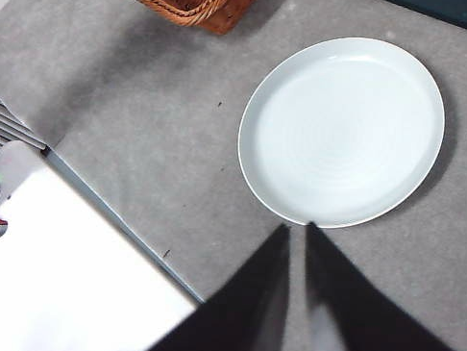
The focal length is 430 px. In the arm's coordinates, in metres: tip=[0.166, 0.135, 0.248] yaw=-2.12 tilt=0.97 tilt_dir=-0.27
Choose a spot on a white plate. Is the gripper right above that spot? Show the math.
White plate: pixel (341, 130)
Spot straight below the gripper: (414, 333)
Error right in the image ~ -0.041 m
Error up in the image ~ 0.166 m
Image right, in the arm's axes = (cos(yaw), sin(yaw)) = (cos(-2.12), sin(-2.12)) = (-0.522, -0.853)
Image up, in the arm's axes = (-sin(yaw), cos(yaw)) = (0.853, -0.522)
Move = error right * image right + error up * image up = -0.041 * (-0.522, -0.853) + 0.166 * (0.853, -0.522) = (0.163, -0.052) m
New position = tip + move = (0.166, 0.135) + (0.163, -0.052) = (0.329, 0.083) m
Distance to move = sqrt(0.163**2 + (-0.052)**2) = 0.171 m
Lined up (within 0.02 m)? 0.171 >= 0.02, so no
